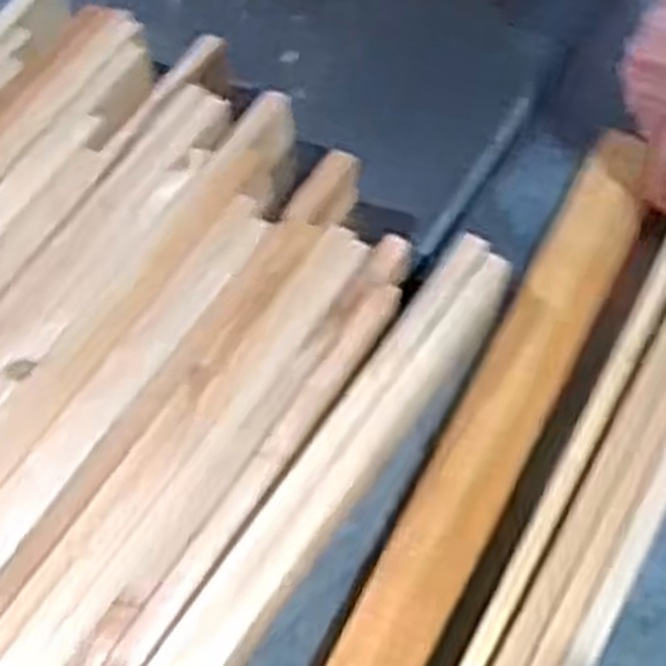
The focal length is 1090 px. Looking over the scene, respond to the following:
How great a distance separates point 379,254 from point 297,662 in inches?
10.25

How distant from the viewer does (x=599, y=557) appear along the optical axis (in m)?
0.591

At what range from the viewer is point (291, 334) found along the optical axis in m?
0.667

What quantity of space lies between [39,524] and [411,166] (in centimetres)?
38.8

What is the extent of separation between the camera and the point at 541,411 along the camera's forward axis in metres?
0.677

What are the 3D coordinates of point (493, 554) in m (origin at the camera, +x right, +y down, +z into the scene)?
(0.092, 0.127, 0.615)

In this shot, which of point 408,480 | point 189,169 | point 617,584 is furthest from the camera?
point 189,169

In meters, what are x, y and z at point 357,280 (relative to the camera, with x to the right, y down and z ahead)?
(0.015, -0.033, 0.692)

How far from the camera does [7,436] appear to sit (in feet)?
2.100

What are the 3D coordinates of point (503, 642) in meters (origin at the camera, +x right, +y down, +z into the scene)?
(0.090, 0.164, 0.564)

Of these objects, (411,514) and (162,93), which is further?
(162,93)

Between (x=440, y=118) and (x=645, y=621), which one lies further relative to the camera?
(x=440, y=118)

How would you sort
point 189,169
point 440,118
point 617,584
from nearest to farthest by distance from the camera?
point 617,584, point 189,169, point 440,118

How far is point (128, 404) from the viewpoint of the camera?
654 millimetres

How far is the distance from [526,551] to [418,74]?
1.415 ft

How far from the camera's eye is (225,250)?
709mm

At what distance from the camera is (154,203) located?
28.79 inches

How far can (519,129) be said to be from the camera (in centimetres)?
84.3

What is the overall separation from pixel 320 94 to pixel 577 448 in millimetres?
374

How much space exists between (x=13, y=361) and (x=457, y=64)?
429 mm

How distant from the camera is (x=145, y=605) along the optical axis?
0.578m

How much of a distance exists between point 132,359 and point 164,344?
21mm

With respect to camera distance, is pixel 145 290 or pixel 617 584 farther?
pixel 145 290
